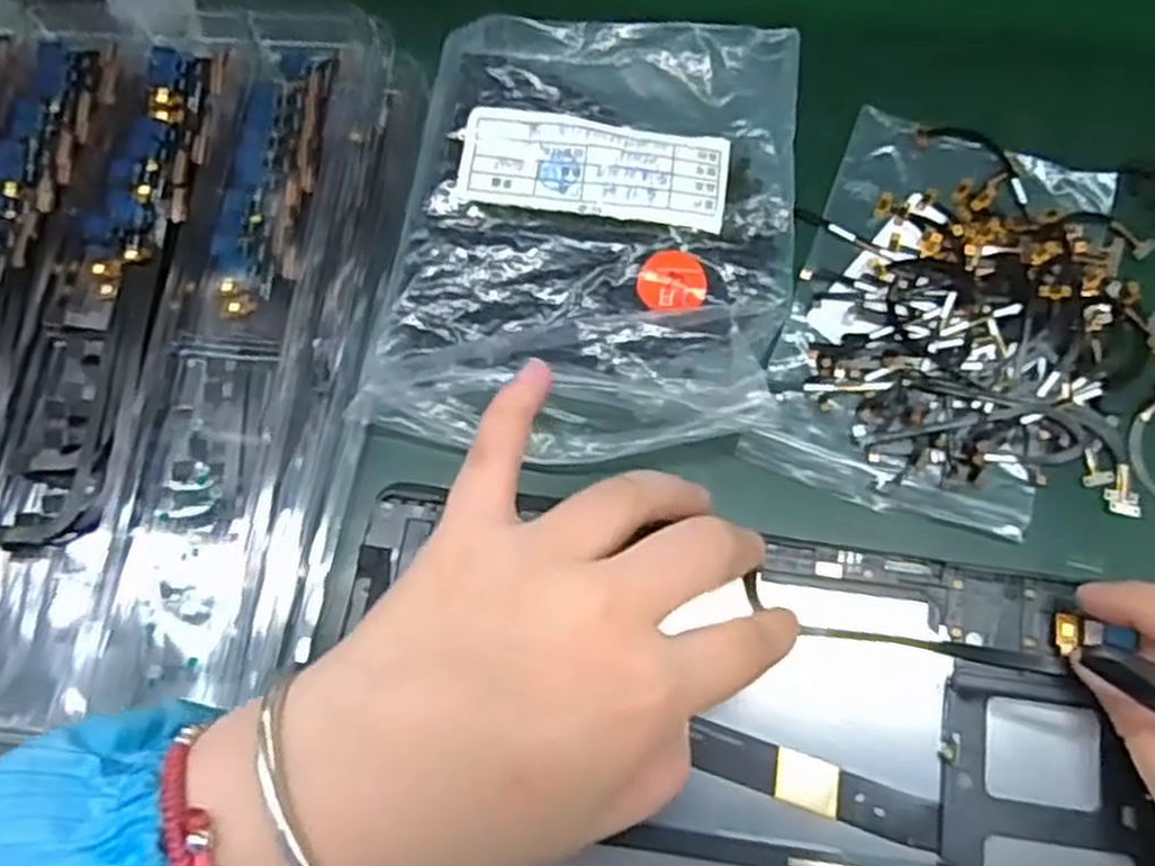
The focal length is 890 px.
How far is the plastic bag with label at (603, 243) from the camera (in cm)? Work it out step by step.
Edge pixels: (575, 22), (575, 467)
Physical span ≈ 16.4 cm
Span in the image = 467 - 22 = 445 px
Depth = focal length × physical span / span in the image = 890 × 16.4 / 445 = 32.8 cm
